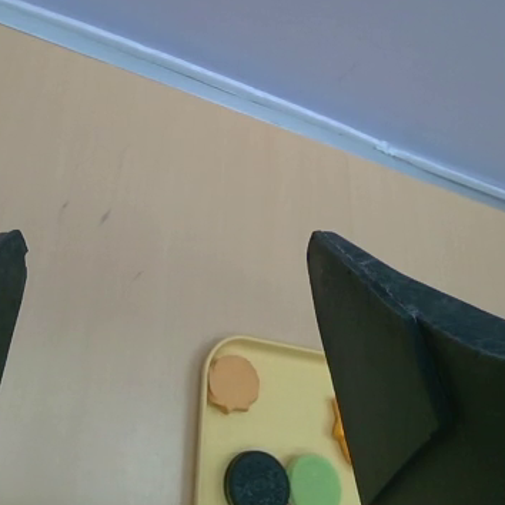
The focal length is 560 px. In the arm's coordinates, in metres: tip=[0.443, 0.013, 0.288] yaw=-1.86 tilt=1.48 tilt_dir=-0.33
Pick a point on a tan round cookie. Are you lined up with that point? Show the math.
Tan round cookie: at (233, 375)
Going straight down, the gripper lands at: (8, 417)
Error right in the picture ≈ 0.159 m
Error up in the picture ≈ 0.040 m
Picture right, in the arm's axes = (cos(yaw), sin(yaw)) = (cos(-1.86), sin(-1.86)) = (-0.285, -0.958)
Picture up, in the arm's axes = (-sin(yaw), cos(yaw)) = (0.958, -0.285)
Move = error right × picture right + error up × picture up = 0.159 × (-0.285, -0.958) + 0.040 × (0.958, -0.285) = (-0.007, -0.164) m
New position = tip + move = (0.443, 0.013) + (-0.007, -0.164) = (0.436, -0.151) m
Length of the move = √((-0.007)² + (-0.164)²) = 0.164 m
Lined up (within 0.02 m)? 0.164 ≥ 0.02, so no
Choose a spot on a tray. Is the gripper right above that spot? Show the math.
Tray: at (290, 421)
Going straight down, the gripper lands at: (8, 417)
Error right in the picture ≈ 0.213 m
Error up in the picture ≈ 0.012 m
Picture right, in the arm's axes = (cos(yaw), sin(yaw)) = (cos(-1.86), sin(-1.86)) = (-0.285, -0.958)
Picture up, in the arm's axes = (-sin(yaw), cos(yaw)) = (0.958, -0.285)
Move = error right × picture right + error up × picture up = 0.213 × (-0.285, -0.958) + 0.012 × (0.958, -0.285) = (-0.049, -0.207) m
New position = tip + move = (0.443, 0.013) + (-0.049, -0.207) = (0.394, -0.194) m
Length of the move = √((-0.049)² + (-0.207)²) = 0.213 m
Lined up (within 0.02 m)? 0.213 ≥ 0.02, so no
